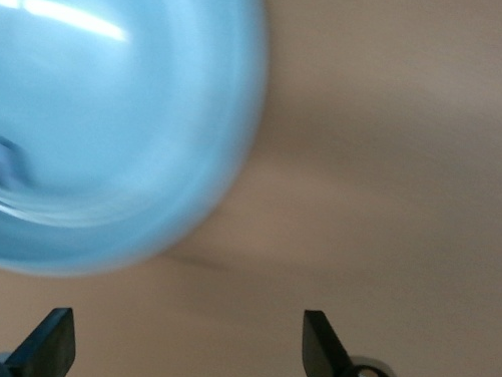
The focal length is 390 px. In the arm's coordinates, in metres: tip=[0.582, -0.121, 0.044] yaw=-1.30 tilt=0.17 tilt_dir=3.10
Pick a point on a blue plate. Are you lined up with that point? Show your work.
Blue plate: at (76, 80)
Spot straight below the gripper: (198, 276)
Gap right in the image ≈ -0.053 m
Gap up in the image ≈ 0.105 m
Image right, in the arm's axes = (cos(yaw), sin(yaw)) = (cos(-1.30), sin(-1.30)) = (0.267, -0.964)
Image up, in the arm's axes = (-sin(yaw), cos(yaw)) = (0.964, 0.267)
Move = gap right × image right + gap up × image up = -0.053 × (0.267, -0.964) + 0.105 × (0.964, 0.267) = (0.087, 0.079) m
Target = tip + move = (0.582, -0.121) + (0.087, 0.079) = (0.669, -0.042) m
Length of the move = √(0.087² + 0.079²) = 0.118 m
Lined up (within 0.02 m)? 0.118 ≥ 0.02, so no
